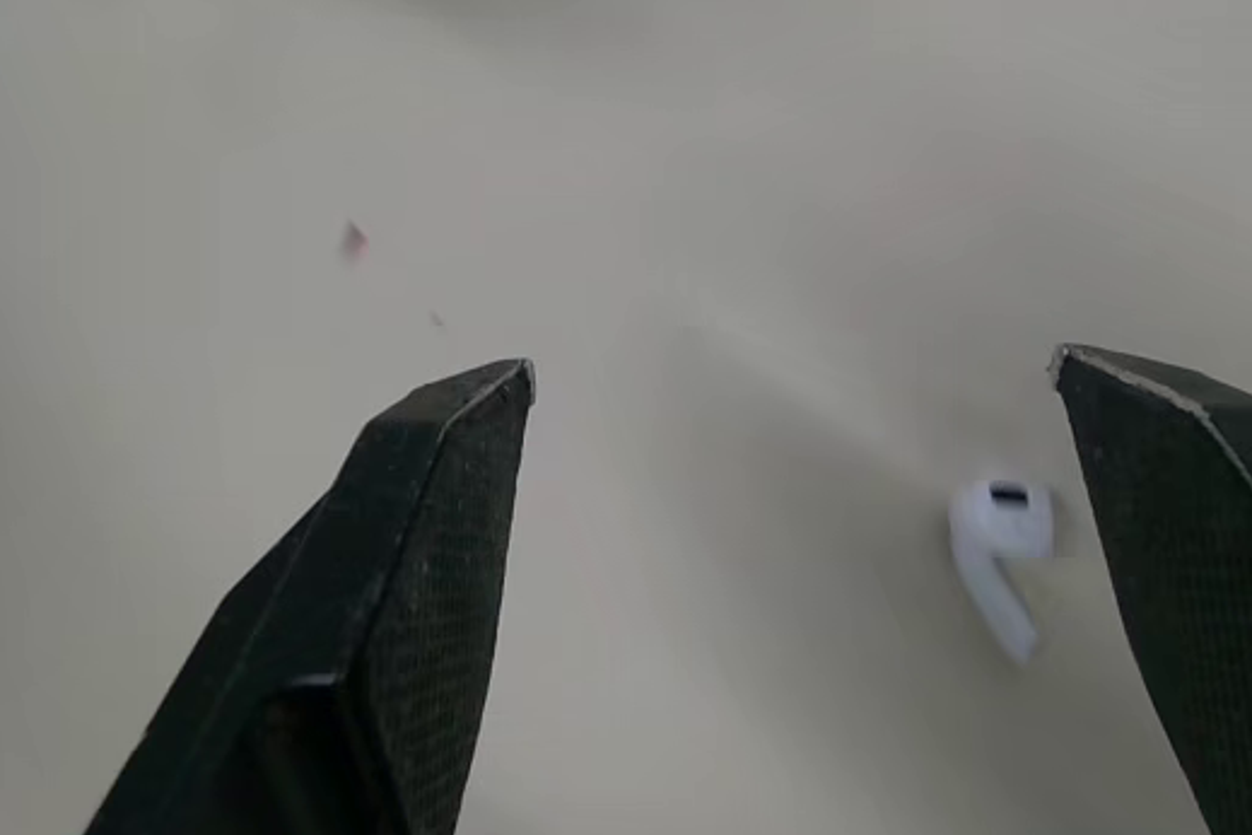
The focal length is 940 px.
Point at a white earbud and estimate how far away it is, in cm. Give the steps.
Location: (1002, 517)
Edges: (1002, 481), (1002, 645)
Span in pixels = 645 - 481 = 164 px
Real span: about 2.5 cm
Depth = focal length * real span / span in pixels = 940 * 2.5 / 164 = 14.3 cm
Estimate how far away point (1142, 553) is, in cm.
8.2
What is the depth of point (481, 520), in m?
0.083
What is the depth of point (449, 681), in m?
0.072
